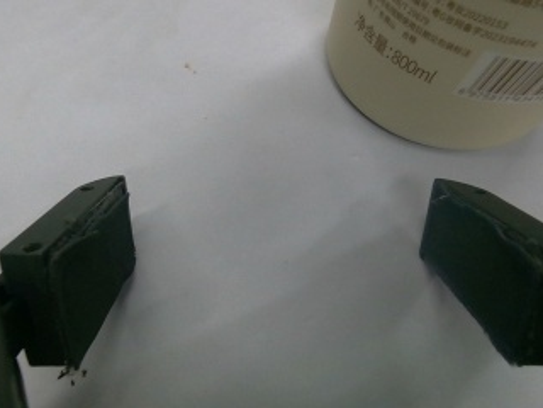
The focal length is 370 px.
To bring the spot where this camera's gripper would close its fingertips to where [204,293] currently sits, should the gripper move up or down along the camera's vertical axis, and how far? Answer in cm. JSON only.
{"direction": "down", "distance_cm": 2.3}

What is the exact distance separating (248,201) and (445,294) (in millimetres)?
63

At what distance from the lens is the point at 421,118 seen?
11.7cm

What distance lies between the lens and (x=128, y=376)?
0.300ft

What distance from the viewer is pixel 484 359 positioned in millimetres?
99

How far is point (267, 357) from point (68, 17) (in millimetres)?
141

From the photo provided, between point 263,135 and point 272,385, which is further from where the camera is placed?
point 263,135

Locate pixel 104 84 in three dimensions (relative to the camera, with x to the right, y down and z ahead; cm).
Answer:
(-5.9, -4.2, 12.6)

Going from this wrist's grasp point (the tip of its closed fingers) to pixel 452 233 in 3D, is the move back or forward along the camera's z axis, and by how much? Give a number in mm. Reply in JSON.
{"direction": "back", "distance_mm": 24}

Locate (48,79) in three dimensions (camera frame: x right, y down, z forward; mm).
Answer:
(-78, -44, 125)

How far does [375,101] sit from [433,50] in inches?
1.00

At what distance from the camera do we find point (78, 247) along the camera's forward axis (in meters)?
0.07

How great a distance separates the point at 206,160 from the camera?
117 millimetres

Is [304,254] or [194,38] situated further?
[194,38]

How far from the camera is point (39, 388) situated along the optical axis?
0.09 m

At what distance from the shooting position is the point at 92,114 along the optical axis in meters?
0.12

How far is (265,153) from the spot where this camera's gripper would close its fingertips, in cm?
2.1

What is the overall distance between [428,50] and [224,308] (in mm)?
88

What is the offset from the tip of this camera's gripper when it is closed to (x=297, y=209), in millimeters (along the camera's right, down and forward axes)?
(3, 0, 1)

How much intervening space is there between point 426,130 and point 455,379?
0.07 meters

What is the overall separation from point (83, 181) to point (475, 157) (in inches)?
5.03

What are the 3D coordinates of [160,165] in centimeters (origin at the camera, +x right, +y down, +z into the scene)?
(-3.5, -1.2, 11.5)

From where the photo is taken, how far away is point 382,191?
118 mm

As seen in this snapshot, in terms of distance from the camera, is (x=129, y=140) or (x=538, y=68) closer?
(x=538, y=68)

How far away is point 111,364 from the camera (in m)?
0.09
